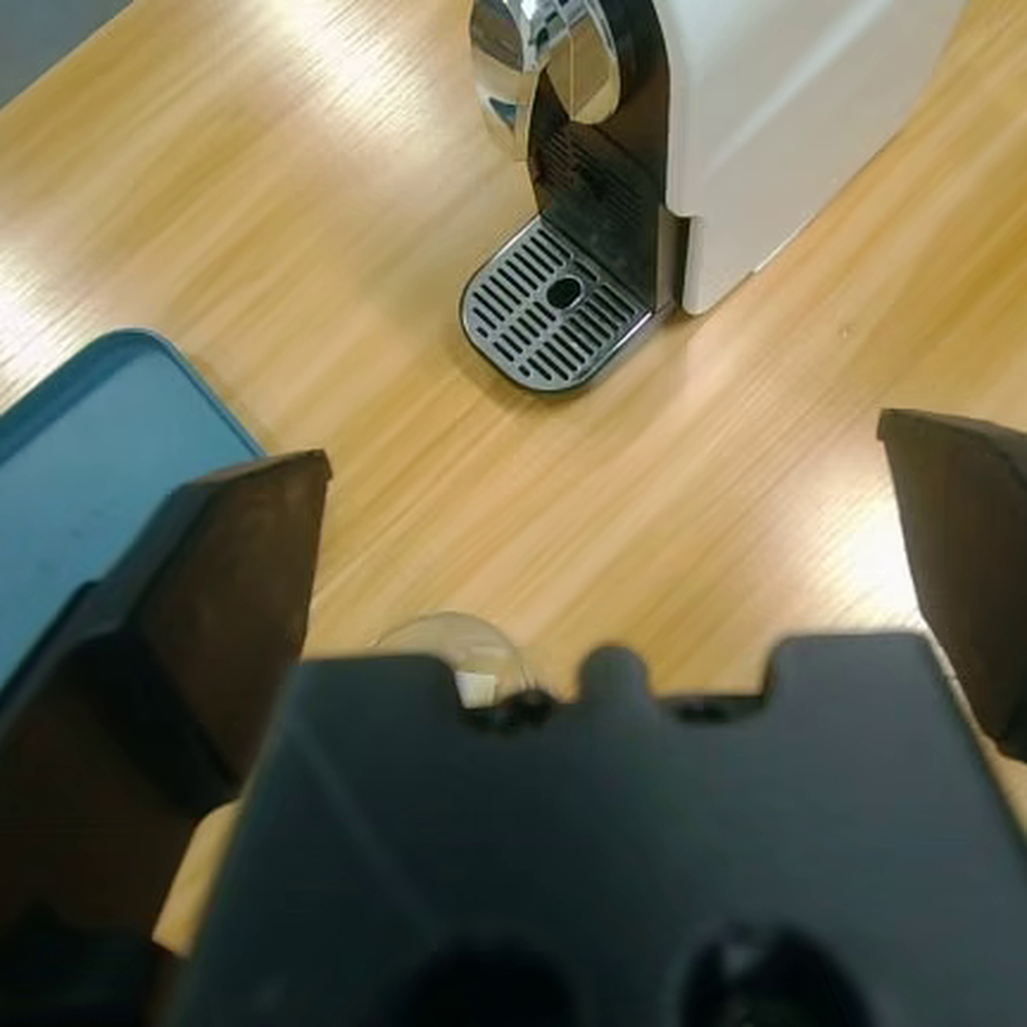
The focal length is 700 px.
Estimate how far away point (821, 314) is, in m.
0.374
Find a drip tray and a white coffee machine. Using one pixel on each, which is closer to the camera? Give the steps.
Drip tray: at (550, 314), depth ≈ 35.6 cm
White coffee machine: at (735, 41), depth ≈ 21.1 cm
Compare the depths: 21.1 < 35.6
Closer to the camera: white coffee machine
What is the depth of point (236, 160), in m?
0.413
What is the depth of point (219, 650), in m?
0.086
